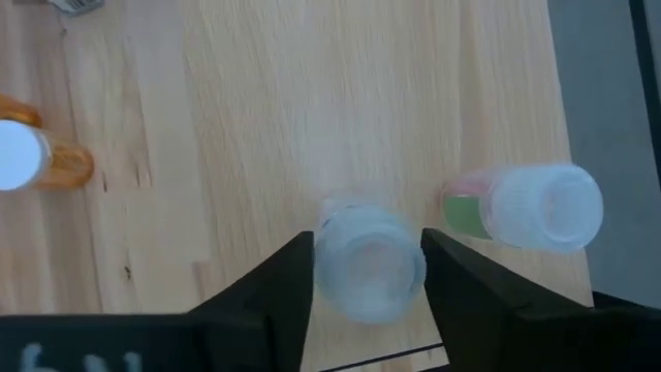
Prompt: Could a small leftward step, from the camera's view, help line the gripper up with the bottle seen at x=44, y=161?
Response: yes

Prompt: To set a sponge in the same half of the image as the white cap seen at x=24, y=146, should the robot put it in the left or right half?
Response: left

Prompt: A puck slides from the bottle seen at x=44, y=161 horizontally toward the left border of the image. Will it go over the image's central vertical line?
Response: no

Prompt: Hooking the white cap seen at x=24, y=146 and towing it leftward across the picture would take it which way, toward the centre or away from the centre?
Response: away from the centre

